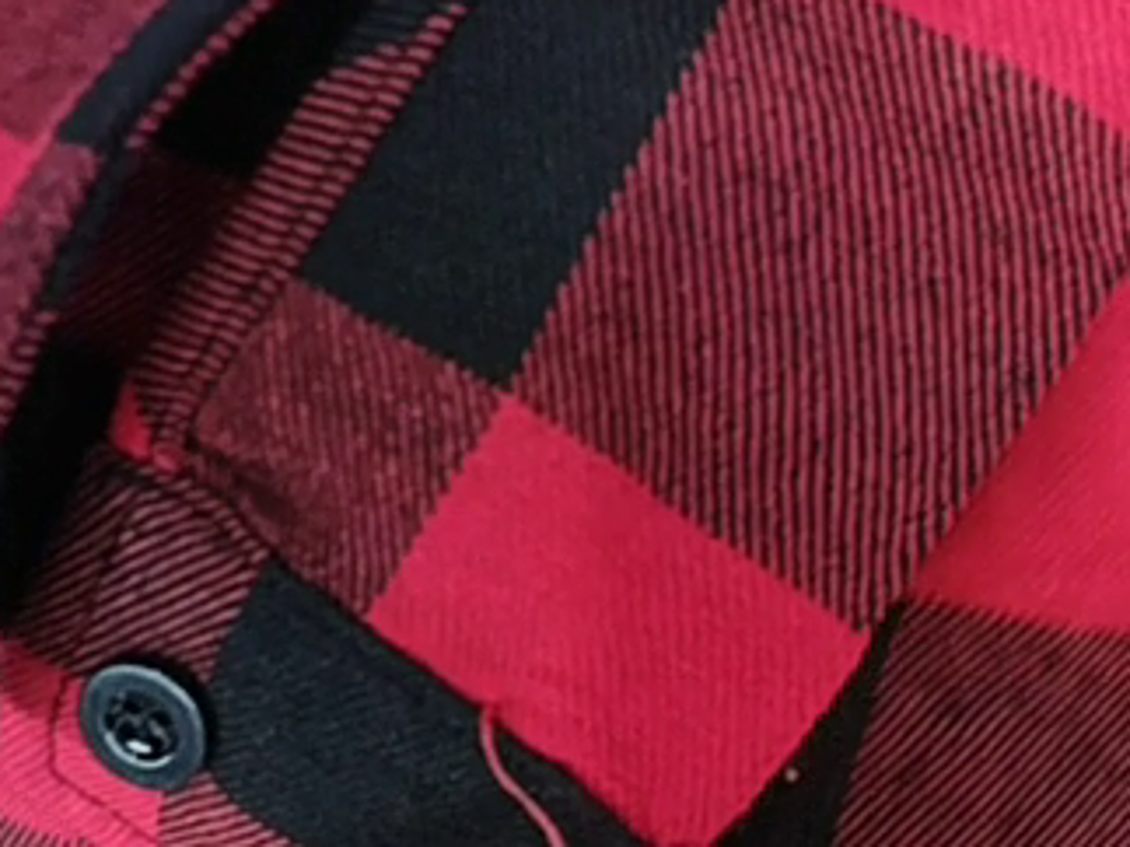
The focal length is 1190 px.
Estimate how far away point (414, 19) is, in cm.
8.2
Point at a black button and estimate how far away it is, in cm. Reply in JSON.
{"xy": [138, 712], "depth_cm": 9.3}
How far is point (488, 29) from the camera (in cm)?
8.1
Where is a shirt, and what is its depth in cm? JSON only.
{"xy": [627, 330], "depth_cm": 8.0}
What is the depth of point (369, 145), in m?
0.084
